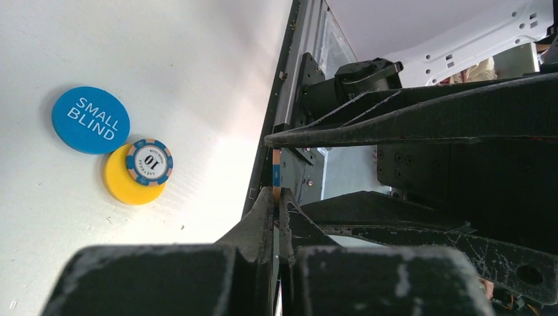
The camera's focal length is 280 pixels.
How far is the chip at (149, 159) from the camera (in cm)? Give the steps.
Actual span ~ 3.8 cm
Edges: (149, 139), (149, 185)
Span in pixels = 185 - 139 = 46 px
Depth = focal length * actual span / span in pixels = 280 * 3.8 / 46 = 23.1 cm
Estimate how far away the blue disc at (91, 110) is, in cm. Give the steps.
Actual span ~ 4.9 cm
Edges: (91, 87), (91, 153)
Span in pixels = 153 - 87 = 66 px
Depth = focal length * actual span / span in pixels = 280 * 4.9 / 66 = 20.8 cm
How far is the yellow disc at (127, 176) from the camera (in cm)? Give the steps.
Actual span ~ 4.6 cm
Edges: (110, 157), (149, 201)
Span in pixels = sqrt((149 - 110)**2 + (201 - 157)**2) = 59 px
Depth = focal length * actual span / span in pixels = 280 * 4.6 / 59 = 21.8 cm
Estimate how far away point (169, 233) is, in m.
0.244
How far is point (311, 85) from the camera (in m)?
0.450
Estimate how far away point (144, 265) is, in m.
0.032
